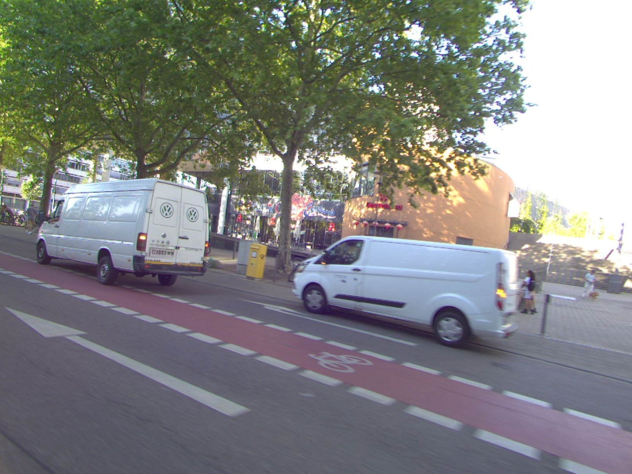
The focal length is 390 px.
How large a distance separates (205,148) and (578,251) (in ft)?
140

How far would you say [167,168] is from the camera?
29.6 meters

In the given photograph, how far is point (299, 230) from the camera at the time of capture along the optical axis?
45855 mm

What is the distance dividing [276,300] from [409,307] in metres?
4.47

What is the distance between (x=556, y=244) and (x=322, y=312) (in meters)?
50.1

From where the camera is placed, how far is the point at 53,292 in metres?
7.99

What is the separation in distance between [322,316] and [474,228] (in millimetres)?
33059

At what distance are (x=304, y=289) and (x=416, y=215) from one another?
2833 centimetres

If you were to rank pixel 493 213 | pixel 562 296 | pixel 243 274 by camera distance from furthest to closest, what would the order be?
pixel 493 213, pixel 562 296, pixel 243 274

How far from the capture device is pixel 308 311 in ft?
31.1

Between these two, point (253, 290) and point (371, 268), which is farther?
point (253, 290)

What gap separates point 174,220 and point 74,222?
12.4 feet

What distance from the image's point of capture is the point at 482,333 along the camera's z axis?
23.9 feet

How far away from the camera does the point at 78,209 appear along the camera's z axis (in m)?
11.0

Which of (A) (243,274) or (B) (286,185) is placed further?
(B) (286,185)

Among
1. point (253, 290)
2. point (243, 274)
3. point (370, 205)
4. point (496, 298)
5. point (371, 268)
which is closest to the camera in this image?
point (496, 298)

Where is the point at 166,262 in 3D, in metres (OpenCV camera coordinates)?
(-3.44, 0.57, 9.08)

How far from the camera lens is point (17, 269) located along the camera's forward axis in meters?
10.6

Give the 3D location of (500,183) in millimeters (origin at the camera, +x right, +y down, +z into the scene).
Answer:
(19698, -5533, 41213)

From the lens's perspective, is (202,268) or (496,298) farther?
(202,268)

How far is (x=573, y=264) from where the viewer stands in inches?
1552

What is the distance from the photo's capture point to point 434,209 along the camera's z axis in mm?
36229

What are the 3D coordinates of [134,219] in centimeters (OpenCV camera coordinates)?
(-419, -40, 913)
